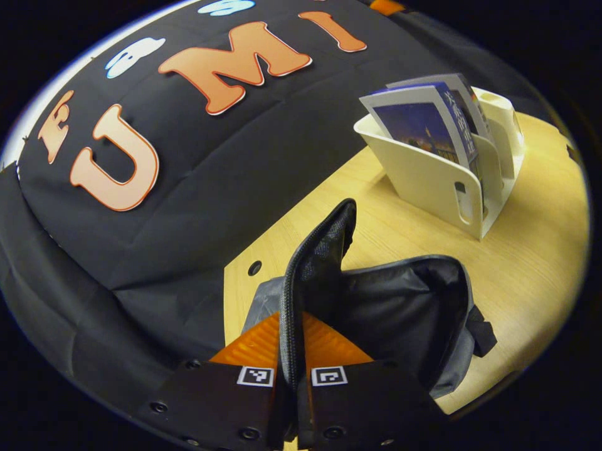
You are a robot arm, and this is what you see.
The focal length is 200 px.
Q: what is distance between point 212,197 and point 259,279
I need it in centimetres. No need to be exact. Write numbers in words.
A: Thirty centimetres.
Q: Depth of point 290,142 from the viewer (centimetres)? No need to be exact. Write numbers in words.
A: Fifty-four centimetres.
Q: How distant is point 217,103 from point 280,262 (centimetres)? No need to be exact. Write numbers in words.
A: Fifty-one centimetres.
